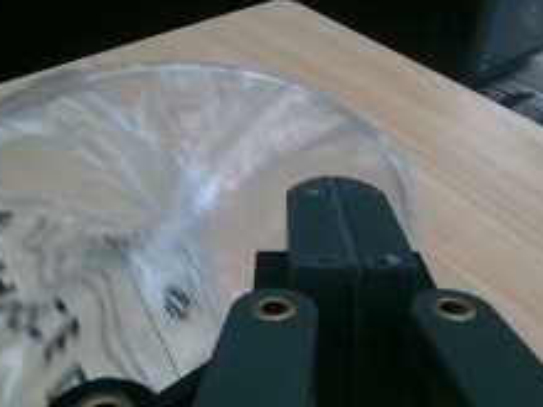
- Which is closer to where the photo was taken from, the spot at pixel (418,77) or the spot at pixel (487,18)? Tell me briefly.
- I'd say the spot at pixel (418,77).
- Tell me the distance between the spot at pixel (457,77) and the spot at pixel (418,77). Tell me briefly.
- Somewhere around 1.043 metres.
- Which one is deeper in the image, the spot at pixel (457,77) or the spot at pixel (536,38)? Tell me briefly.
- That's the spot at pixel (536,38).
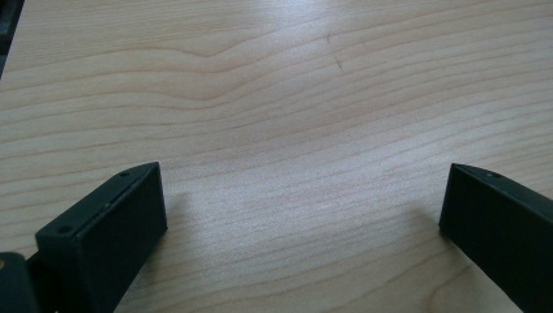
- Which is closer to where the photo was taken from, the spot at pixel (414,244) or the spot at pixel (201,106)? Tell me briefly.
- I'd say the spot at pixel (414,244).
- Tell me the distance between the spot at pixel (372,16) and the spot at pixel (378,253). Tell me briefly.
- Somewhere around 0.118 metres.
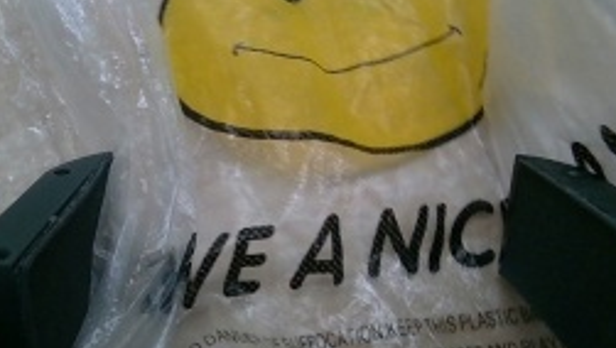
- Which is closer to where the photo was taken from, the spot at pixel (592,322) or the spot at pixel (509,126)? Tell me briefly.
- I'd say the spot at pixel (592,322).
- Tell me the distance between the spot at pixel (509,126) and the spot at pixel (141,327). Tell me briefly.
- Somewhere around 0.077 metres.
